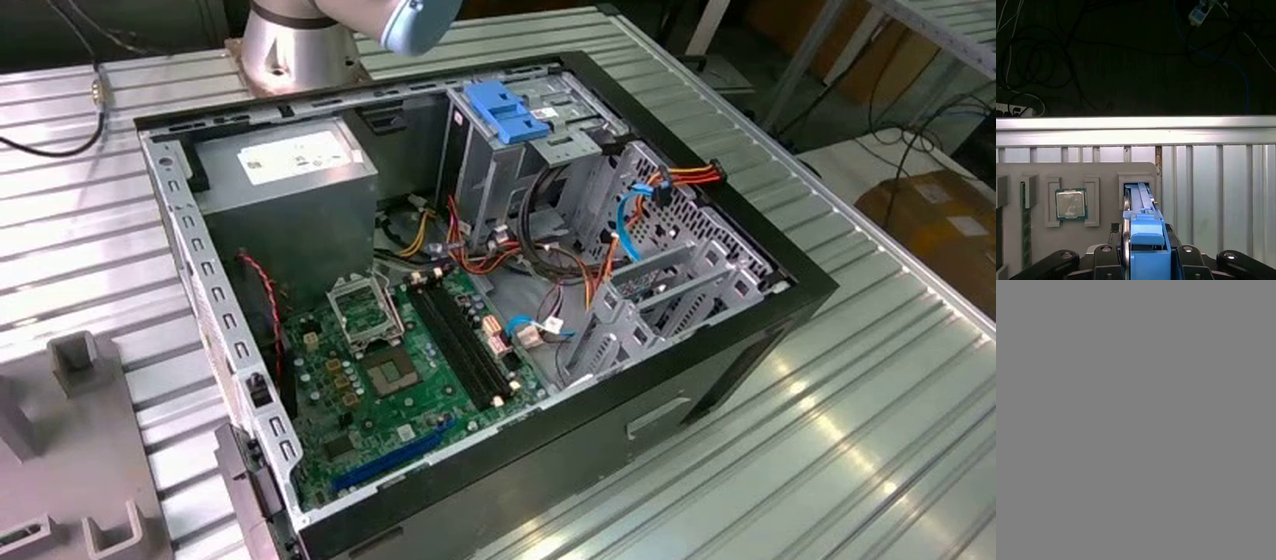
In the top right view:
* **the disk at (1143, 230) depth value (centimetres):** 12.5
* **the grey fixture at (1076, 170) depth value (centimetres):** 28.2
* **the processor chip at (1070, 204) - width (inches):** 1.4
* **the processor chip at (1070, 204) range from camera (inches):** 10.7
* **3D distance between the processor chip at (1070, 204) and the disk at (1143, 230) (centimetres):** 16.6
